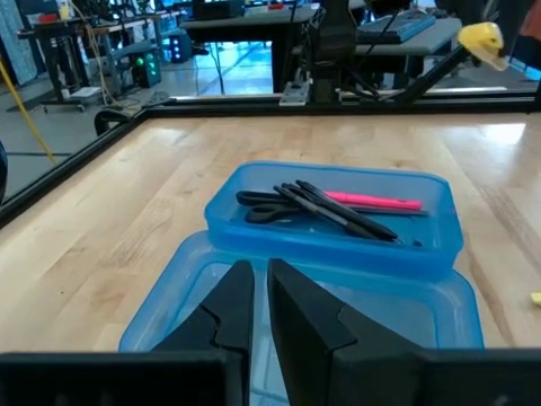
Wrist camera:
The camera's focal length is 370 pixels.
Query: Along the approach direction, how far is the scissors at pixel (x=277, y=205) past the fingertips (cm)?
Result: About 27.0 cm
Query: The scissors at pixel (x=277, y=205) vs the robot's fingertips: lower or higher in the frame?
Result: Higher
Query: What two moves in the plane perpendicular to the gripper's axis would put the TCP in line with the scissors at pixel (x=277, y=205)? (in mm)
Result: Right by 49 mm / down by 77 mm
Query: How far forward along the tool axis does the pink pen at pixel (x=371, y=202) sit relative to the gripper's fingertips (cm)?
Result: About 26.6 cm
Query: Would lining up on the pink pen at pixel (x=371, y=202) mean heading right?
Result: Yes
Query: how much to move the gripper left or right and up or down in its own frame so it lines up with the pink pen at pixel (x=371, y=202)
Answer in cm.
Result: Right by 14.7 cm / down by 7.2 cm
